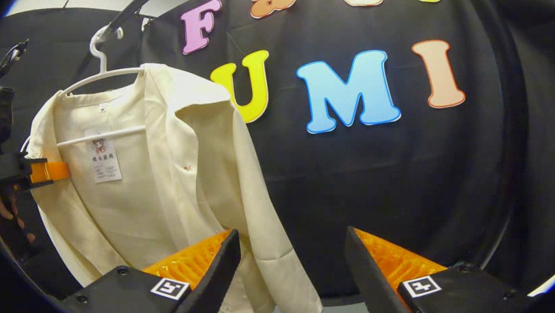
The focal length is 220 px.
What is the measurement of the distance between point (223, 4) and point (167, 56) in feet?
1.595

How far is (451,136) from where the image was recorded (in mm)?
664

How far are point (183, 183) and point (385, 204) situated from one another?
80.4cm

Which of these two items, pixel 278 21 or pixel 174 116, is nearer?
pixel 174 116

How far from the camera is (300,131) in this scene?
2.855ft

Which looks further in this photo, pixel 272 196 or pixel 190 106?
pixel 272 196

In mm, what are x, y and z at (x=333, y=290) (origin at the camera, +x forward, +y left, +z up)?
(1011, -304, -896)

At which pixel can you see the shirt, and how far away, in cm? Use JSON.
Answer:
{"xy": [161, 176], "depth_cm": 29.2}

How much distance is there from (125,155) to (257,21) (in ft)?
3.187

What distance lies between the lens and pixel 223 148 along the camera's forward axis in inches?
11.56

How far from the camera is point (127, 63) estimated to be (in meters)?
1.004

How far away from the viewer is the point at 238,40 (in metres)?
0.931

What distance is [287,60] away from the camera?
849mm

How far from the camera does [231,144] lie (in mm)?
299

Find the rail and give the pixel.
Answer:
(513,108)

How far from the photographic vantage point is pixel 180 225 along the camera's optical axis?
306 millimetres

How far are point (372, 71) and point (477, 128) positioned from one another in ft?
1.772

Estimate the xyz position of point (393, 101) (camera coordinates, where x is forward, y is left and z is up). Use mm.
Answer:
(718, -444, 230)
